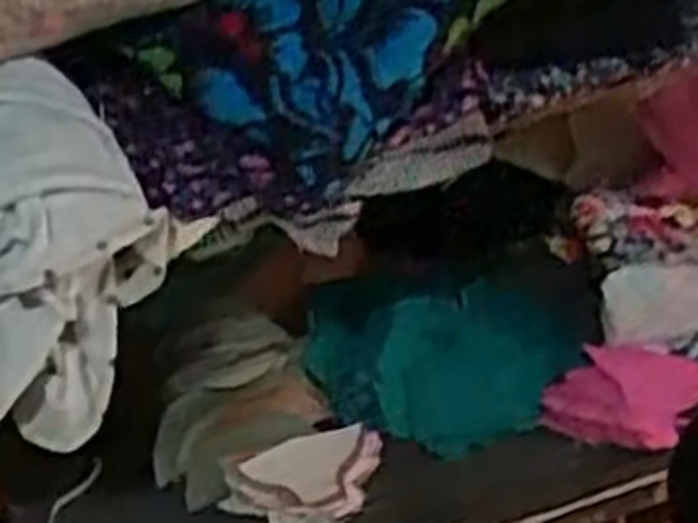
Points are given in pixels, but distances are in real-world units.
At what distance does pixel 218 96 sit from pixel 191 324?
0.268 meters

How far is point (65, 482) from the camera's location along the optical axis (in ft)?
2.982

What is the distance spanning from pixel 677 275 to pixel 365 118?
351mm

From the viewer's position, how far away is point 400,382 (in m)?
0.969

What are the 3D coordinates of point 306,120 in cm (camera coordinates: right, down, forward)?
(-2.3, -7.6, 71.8)

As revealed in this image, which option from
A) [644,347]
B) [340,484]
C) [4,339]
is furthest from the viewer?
[644,347]

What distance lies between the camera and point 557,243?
3.608 feet

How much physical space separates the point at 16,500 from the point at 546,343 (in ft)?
1.349

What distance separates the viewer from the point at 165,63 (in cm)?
76.8

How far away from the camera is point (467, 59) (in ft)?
2.525

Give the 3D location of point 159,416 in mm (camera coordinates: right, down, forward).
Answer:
(-133, 109, 917)

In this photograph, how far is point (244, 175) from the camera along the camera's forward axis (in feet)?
2.400

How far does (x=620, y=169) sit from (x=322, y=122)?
2.057 feet

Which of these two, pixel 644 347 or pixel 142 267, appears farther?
pixel 644 347

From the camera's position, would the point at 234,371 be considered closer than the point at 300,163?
No

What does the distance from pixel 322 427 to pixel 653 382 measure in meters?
0.244

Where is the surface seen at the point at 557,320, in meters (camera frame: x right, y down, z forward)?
(0.159, 0.046, 1.034)

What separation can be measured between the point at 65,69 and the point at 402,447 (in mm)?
362

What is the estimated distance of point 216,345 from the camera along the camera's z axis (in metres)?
0.952

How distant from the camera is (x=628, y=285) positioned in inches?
38.07

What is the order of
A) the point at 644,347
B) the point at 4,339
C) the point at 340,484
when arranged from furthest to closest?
the point at 644,347, the point at 340,484, the point at 4,339

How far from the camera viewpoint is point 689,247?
99.1 cm
